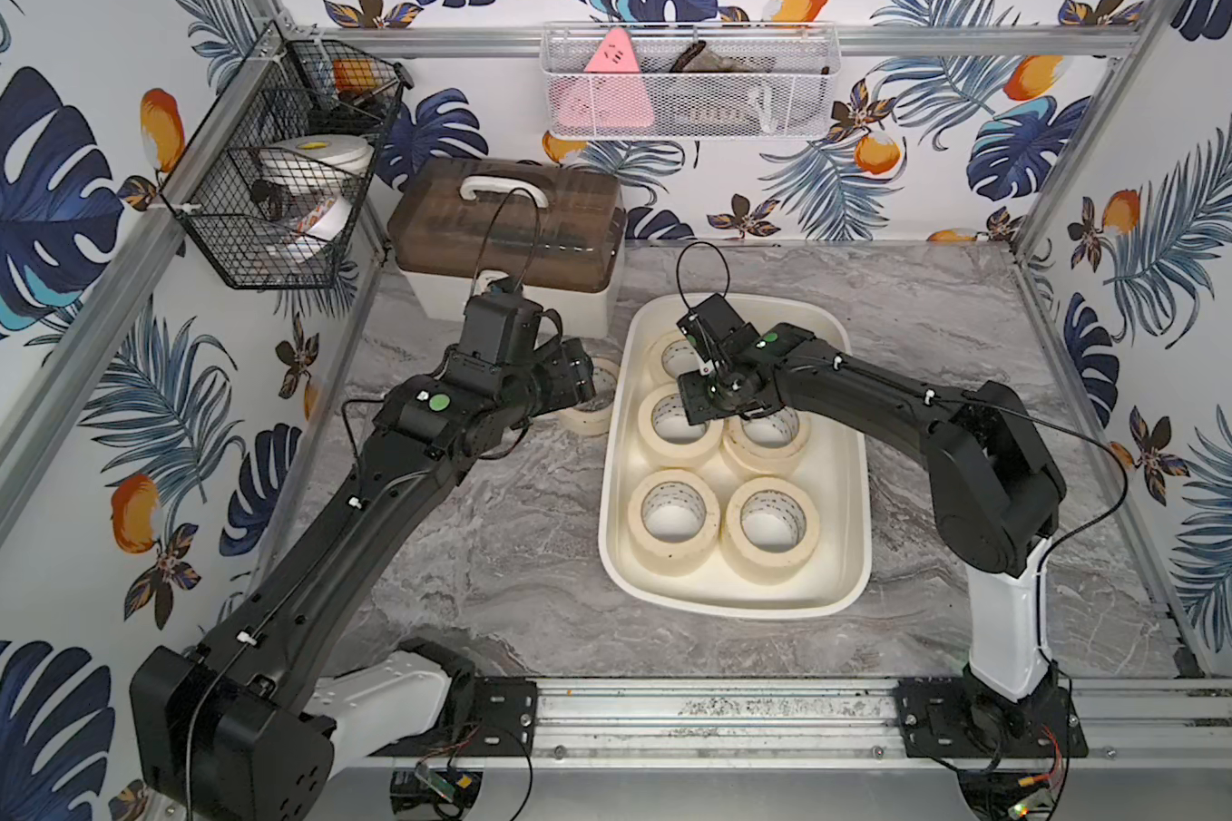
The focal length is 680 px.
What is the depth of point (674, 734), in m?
0.753
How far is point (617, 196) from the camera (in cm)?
102.9
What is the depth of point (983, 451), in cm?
58.2
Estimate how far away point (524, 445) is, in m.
0.982
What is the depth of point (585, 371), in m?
0.706
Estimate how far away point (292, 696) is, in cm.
46.4
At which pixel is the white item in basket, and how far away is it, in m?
(323, 174), 0.819 m
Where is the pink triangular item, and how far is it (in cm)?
(611, 96), 88.6 cm
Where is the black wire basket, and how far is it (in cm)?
(275, 196), 95.8 cm
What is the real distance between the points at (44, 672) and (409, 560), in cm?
35.4
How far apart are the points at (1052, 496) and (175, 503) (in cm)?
89.2
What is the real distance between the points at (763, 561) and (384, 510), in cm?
48.4
